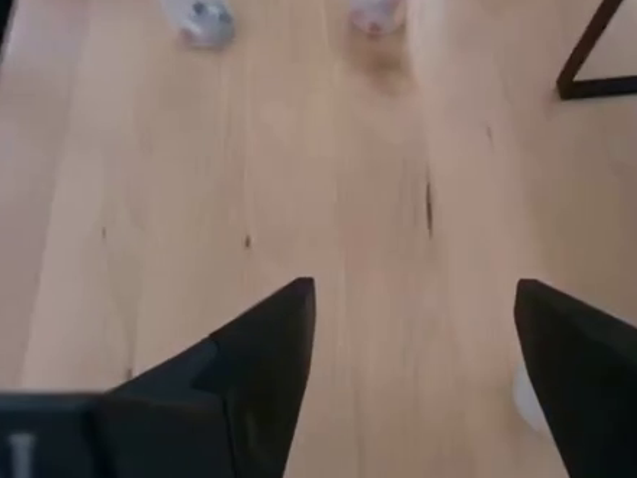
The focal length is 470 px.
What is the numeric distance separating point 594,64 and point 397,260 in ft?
0.536

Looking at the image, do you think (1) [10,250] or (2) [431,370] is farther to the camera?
(1) [10,250]

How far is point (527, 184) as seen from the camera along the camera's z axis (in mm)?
223

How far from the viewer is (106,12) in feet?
0.967

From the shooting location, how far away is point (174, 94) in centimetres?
26.5

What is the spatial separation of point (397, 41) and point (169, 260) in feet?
0.566

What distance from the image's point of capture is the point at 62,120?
267 mm

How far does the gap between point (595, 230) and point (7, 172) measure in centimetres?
29.4

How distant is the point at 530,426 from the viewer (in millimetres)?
183

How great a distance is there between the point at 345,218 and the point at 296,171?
0.120 ft

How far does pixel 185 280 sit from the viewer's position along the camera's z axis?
8.79 inches

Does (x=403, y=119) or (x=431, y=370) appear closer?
(x=431, y=370)

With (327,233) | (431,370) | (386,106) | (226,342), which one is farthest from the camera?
(386,106)

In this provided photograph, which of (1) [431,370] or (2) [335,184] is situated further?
(2) [335,184]

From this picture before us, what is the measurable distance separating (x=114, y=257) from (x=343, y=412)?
0.127 meters

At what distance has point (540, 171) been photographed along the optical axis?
22.5 cm

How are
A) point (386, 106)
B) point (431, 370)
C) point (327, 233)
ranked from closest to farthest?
1. point (431, 370)
2. point (327, 233)
3. point (386, 106)

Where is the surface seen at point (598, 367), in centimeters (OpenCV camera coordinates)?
(4.5, 2.1, 7.0)

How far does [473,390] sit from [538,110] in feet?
0.492

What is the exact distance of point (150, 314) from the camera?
219 mm

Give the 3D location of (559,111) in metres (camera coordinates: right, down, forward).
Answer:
(0.129, -0.068, 0.237)

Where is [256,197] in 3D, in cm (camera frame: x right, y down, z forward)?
(-2.9, -2.1, 23.6)

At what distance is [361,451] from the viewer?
0.615 feet
